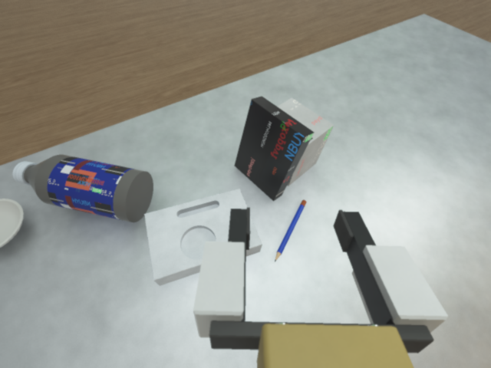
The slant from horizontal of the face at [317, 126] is 0 deg.
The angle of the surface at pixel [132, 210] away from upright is 0 deg.
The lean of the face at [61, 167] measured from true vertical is 89 deg.
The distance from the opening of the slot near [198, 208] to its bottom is 1 cm.
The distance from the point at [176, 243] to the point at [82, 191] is 12 cm.
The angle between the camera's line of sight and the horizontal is 56 deg.
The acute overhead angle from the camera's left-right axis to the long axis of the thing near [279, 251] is 61 deg.
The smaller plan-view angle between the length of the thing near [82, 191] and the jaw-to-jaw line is 11 deg.
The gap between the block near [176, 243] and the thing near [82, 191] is 1 cm.
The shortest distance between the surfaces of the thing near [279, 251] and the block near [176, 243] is 2 cm.
